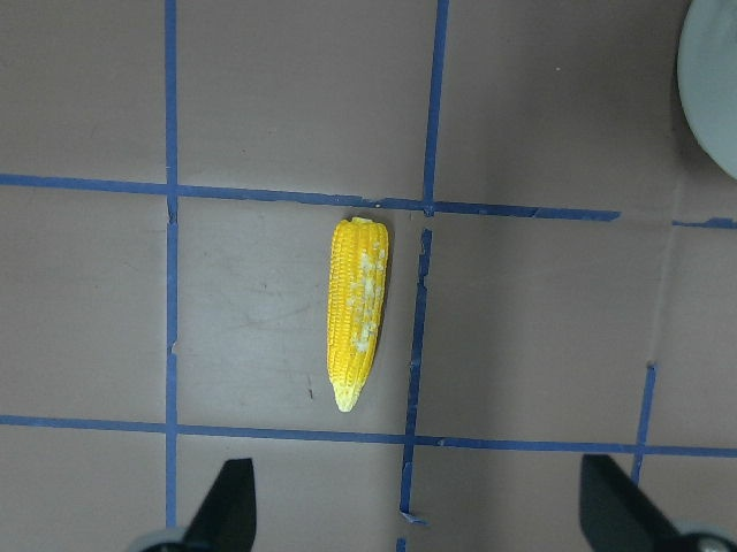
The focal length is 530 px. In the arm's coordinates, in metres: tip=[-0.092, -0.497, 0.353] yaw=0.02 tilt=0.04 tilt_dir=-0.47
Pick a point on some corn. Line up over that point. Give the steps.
Corn: at (359, 255)
Spot straight below the gripper: (376, 296)
Gap right in the image ≈ -0.013 m
Gap up in the image ≈ 0.037 m
Image right, in the arm's axes = (cos(yaw), sin(yaw)) = (cos(0.02), sin(0.02)) = (1.000, 0.020)
Image up, in the arm's axes = (-sin(yaw), cos(yaw)) = (-0.020, 1.000)
Move = gap right · image right + gap up · image up = -0.013 · (1.000, 0.020) + 0.037 · (-0.020, 1.000) = (-0.014, 0.037) m
New position = tip + move = (-0.092, -0.497) + (-0.014, 0.037) = (-0.106, -0.460) m
Distance to move = √((-0.014)² + 0.037²) = 0.040 m
Lined up before moving (within 0.02 m)? 0.040 ≥ 0.02, so no
